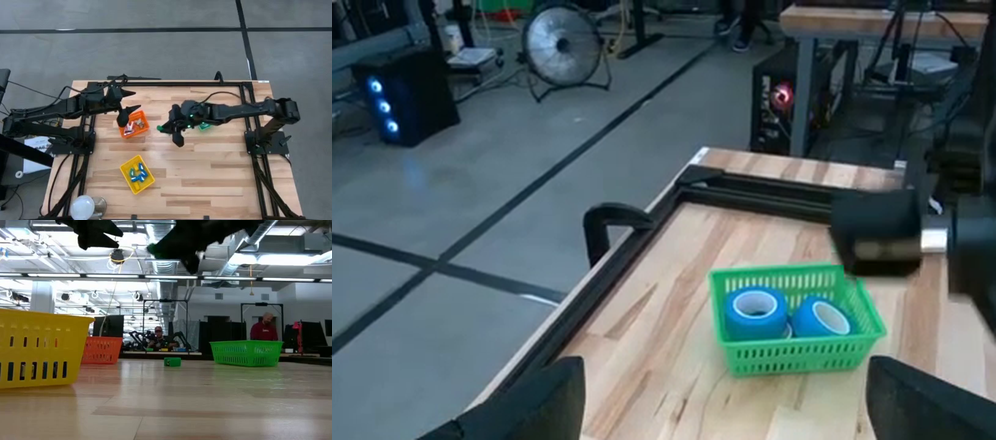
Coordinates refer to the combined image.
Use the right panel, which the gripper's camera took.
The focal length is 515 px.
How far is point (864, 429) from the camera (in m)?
0.443
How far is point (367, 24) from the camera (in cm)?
334.6
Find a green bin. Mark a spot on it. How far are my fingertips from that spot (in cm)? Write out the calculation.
Where the fingertips would meet: at (730, 378), depth ≈ 11.0 cm
Green bin: at (730, 350), depth ≈ 46.5 cm
Forward = object depth - fingertip depth = 46.5 - 11.0 = 35.5 cm
Right of the fingertips ≈ 3.4 cm
Down from the fingertips ≈ 3.7 cm
Distance = √(forward² + right² + down²) = √(35.5² + 3.4² + 3.7²) = 35.9 cm
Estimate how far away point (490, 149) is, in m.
3.133
